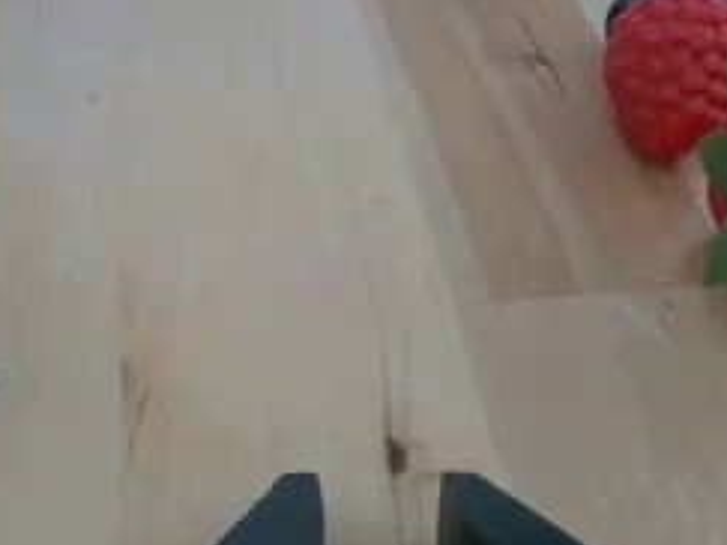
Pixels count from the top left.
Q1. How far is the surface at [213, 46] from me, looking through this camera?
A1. about 160 millimetres

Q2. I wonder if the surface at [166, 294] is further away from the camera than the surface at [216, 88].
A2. no

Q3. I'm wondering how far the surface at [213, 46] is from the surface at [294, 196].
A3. about 39 millimetres

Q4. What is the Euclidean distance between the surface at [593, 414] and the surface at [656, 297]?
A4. about 21 millimetres

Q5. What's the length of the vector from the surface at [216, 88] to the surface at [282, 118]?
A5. about 13 millimetres

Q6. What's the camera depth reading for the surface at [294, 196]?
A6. about 135 millimetres

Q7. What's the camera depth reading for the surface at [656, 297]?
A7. about 126 millimetres

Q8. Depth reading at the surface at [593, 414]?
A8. about 113 millimetres

